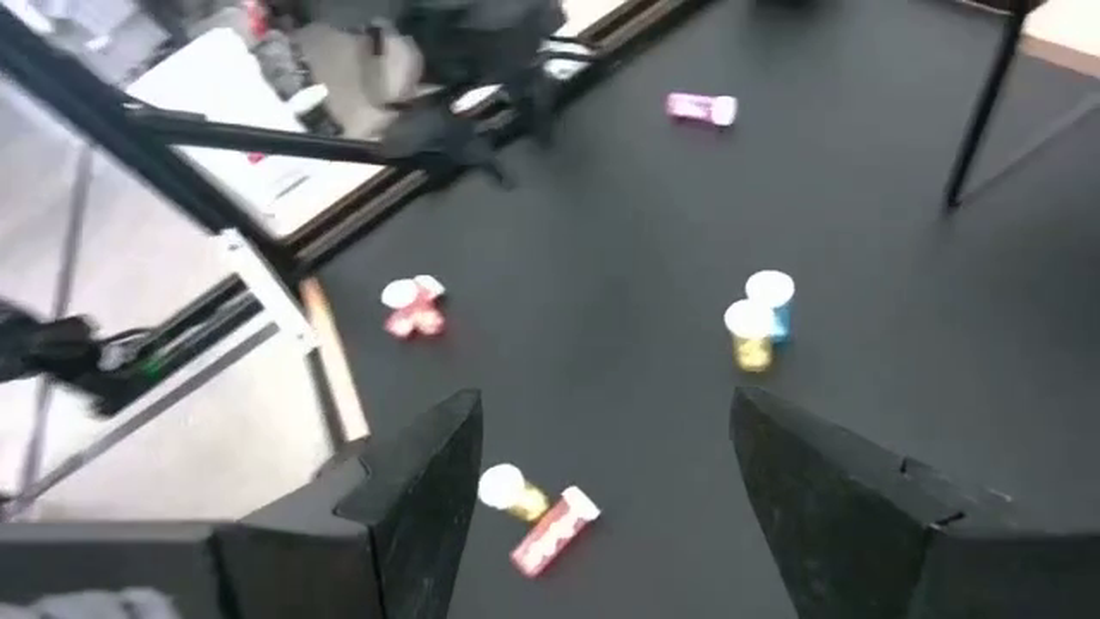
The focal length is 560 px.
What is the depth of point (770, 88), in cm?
56.1
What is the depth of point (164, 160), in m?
0.511
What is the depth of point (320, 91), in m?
2.567
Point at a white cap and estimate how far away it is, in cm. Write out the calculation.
Location: (502, 484)
Edges: (484, 503), (517, 470)
Size in pixels = √((517 - 484)² + (503 - 470)²) = 47 px
Real size ≈ 3.0 cm
Distance = focal length · real size / size in pixels = 560 · 3.0 / 47 = 35.7 cm
